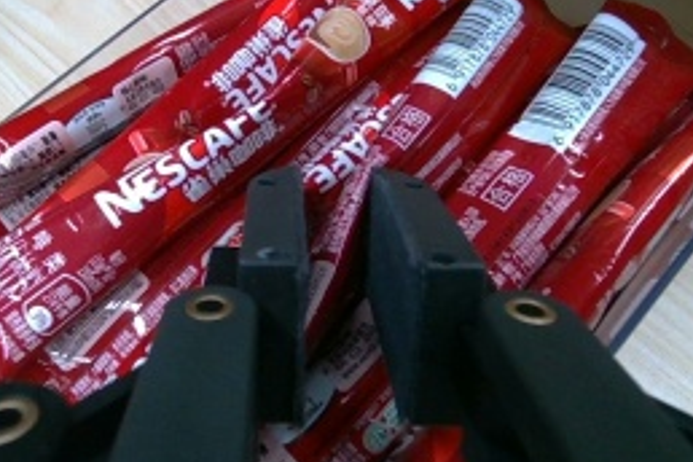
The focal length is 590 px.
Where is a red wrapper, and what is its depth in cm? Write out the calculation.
Pixel: (627, 76)
Endpoints: (527, 109), (615, 180)
Apparent size = sqrt((615 - 527)^2 + (180 - 109)^2) = 113 px
True size: about 2.1 cm
Distance = focal length * true size / apparent size = 590 * 2.1 / 113 = 11.0 cm
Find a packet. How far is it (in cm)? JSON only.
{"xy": [44, 138], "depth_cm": 12.6}
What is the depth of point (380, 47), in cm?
13.3
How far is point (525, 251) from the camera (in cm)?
10.6
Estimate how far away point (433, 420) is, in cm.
7.2
